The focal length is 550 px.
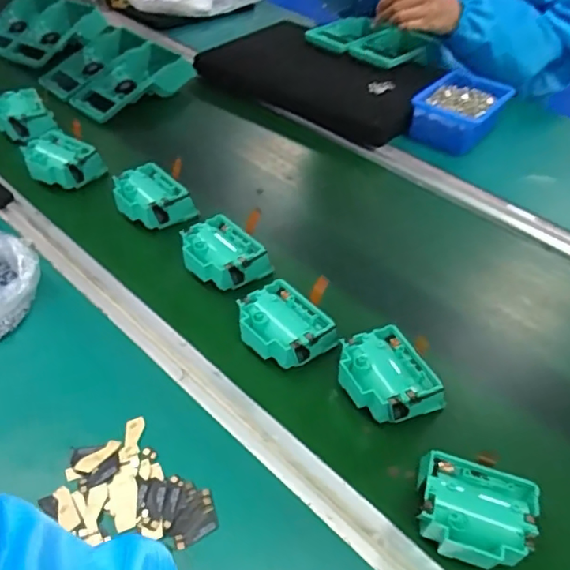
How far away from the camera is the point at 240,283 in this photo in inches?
22.21

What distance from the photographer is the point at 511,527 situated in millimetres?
369

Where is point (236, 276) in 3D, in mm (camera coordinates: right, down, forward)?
(-49, -7, 543)

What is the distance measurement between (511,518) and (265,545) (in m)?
0.17

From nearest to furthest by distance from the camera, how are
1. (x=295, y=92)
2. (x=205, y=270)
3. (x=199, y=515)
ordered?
1. (x=199, y=515)
2. (x=205, y=270)
3. (x=295, y=92)

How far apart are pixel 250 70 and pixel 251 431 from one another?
68.1 centimetres

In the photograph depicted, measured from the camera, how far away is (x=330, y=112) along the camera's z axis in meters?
0.88

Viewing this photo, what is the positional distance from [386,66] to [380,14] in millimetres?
93

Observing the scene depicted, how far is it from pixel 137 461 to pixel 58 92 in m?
0.65

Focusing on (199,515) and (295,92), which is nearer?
(199,515)

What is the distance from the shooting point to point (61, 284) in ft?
1.76

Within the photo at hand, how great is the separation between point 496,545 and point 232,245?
35.5cm

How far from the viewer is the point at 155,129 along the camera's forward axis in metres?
0.79

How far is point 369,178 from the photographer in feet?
2.52

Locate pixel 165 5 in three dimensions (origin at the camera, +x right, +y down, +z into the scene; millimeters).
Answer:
(-236, -538, 1114)

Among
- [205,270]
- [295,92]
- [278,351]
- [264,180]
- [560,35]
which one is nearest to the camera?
[278,351]

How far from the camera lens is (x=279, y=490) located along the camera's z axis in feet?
1.34

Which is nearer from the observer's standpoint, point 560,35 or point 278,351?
point 278,351

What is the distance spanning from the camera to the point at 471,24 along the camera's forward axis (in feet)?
3.11

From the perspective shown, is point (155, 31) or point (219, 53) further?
point (155, 31)

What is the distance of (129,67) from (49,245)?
42.1 centimetres

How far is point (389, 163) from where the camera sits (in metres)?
0.80

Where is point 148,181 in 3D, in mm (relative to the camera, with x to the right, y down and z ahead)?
(-160, -118, 645)
